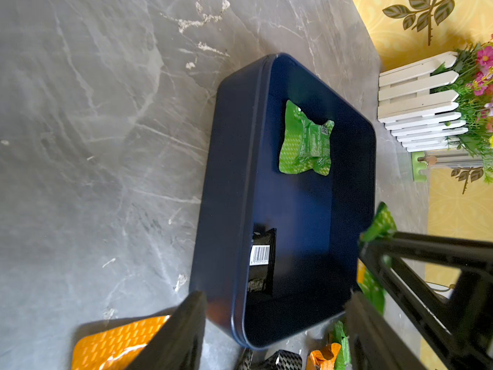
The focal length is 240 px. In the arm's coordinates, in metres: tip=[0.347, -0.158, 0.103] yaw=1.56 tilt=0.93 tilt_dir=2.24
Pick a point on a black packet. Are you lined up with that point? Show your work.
Black packet: at (261, 259)
Going straight down, the gripper lands at: (168, 256)
Gap right in the image: about 0.072 m
Gap up in the image: about -0.013 m
Image right, in the arm's axes = (cos(yaw), sin(yaw)) = (cos(1.56), sin(1.56)) = (0.011, 1.000)
Image up, in the arm's axes = (-sin(yaw), cos(yaw)) = (-1.000, 0.011)
Move = gap right * image right + gap up * image up = 0.072 * (0.011, 1.000) + (-0.013) * (-1.000, 0.011) = (0.014, 0.072) m
Goal = tip + move = (0.347, -0.158) + (0.014, 0.072) = (0.361, -0.086) m
Distance to move = sqrt(0.014^2 + 0.072^2) = 0.073 m
Lined up (within 0.02 m)? 0.073 >= 0.02, so no
